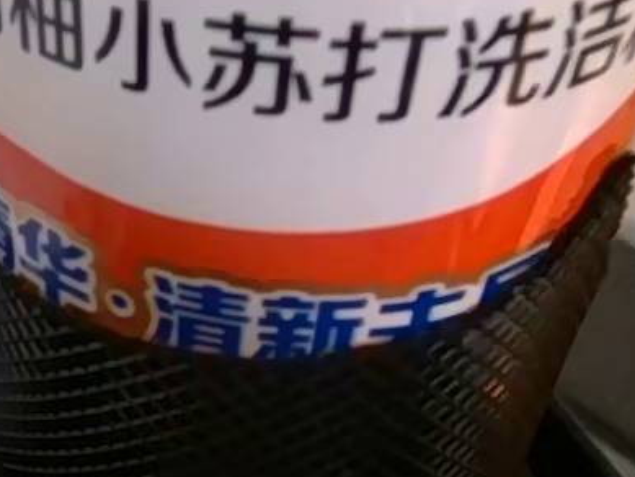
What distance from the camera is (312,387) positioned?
0.07m

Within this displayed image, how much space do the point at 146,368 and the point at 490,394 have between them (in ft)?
0.09

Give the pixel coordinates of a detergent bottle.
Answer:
[302,95]

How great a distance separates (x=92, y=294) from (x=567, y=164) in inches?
1.25

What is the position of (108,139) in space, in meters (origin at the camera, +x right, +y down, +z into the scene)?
(-0.013, -0.006, 0.064)

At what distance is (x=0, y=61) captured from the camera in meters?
0.07

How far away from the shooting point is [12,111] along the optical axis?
6.6 cm

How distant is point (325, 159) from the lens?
0.06m

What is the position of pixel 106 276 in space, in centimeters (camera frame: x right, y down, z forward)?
(-1.4, 0.2, 7.0)

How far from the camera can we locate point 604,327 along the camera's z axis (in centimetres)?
43.3

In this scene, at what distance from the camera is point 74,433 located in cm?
8.0

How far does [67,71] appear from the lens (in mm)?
63

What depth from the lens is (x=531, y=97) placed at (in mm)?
66

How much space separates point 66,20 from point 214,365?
0.03m

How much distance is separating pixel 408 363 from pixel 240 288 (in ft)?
0.05
